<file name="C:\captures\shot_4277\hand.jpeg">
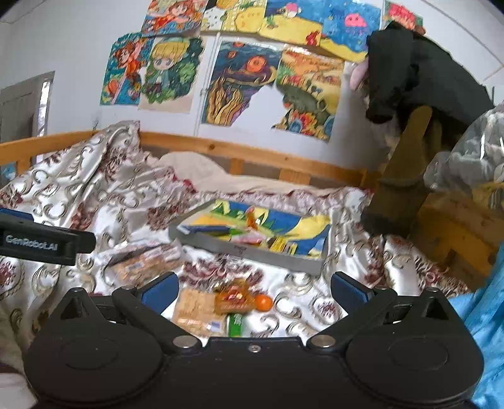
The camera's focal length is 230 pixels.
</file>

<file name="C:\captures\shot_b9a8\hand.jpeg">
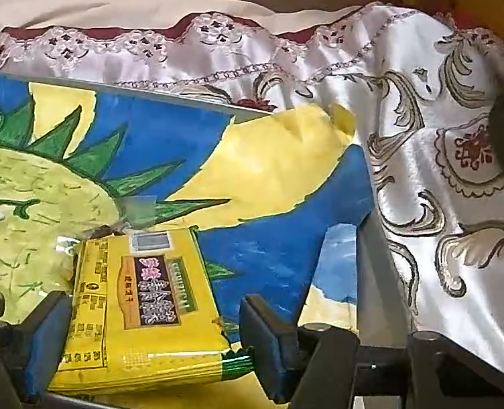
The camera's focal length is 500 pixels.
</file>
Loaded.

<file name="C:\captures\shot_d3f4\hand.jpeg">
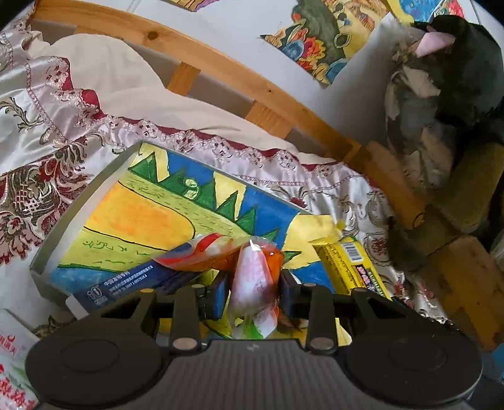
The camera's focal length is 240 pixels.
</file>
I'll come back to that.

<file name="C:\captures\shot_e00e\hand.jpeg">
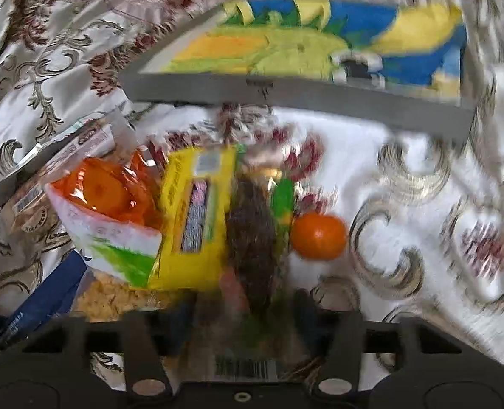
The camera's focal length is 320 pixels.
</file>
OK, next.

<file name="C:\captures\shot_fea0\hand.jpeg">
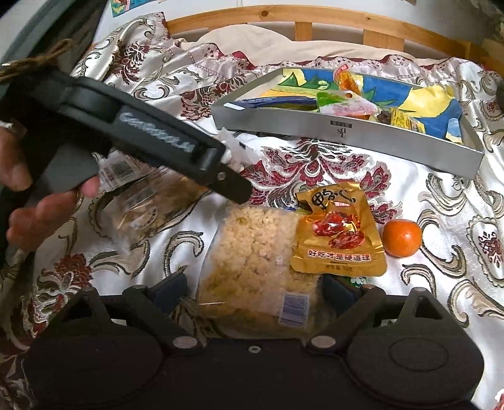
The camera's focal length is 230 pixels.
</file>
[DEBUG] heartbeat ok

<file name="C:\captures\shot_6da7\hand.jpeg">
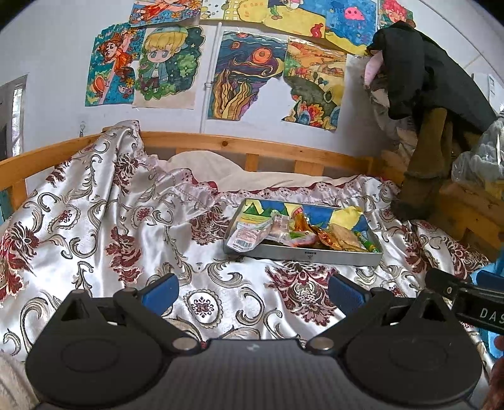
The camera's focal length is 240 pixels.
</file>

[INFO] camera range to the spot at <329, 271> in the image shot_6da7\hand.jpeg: 438 millimetres
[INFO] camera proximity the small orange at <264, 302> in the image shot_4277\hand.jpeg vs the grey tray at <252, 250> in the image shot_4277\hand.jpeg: the small orange
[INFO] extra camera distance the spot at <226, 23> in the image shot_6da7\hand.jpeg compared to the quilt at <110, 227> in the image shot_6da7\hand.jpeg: 277 millimetres
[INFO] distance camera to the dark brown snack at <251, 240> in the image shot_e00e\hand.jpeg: 167 millimetres
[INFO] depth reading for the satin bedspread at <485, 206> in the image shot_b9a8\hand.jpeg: 284 millimetres
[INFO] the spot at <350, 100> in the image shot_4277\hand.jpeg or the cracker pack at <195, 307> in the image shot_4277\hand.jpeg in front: the cracker pack at <195, 307> in the image shot_4277\hand.jpeg
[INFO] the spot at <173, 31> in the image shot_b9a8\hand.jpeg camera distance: 432 millimetres
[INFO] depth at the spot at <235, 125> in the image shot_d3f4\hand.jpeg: 427 millimetres
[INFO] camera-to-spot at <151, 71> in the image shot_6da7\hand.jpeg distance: 710 millimetres
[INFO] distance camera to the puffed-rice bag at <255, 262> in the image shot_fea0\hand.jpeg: 147 millimetres
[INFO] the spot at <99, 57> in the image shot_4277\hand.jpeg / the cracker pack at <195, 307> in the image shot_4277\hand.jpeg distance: 1260 millimetres
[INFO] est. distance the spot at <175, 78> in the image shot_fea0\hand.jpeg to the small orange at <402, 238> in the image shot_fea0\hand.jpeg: 474 millimetres
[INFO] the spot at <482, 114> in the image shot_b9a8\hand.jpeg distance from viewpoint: 332 millimetres
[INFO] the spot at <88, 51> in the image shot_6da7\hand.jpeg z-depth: 613 millimetres
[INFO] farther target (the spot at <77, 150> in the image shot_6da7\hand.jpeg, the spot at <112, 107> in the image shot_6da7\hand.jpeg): the spot at <112, 107> in the image shot_6da7\hand.jpeg
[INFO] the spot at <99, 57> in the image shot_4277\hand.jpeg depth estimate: 783 millimetres
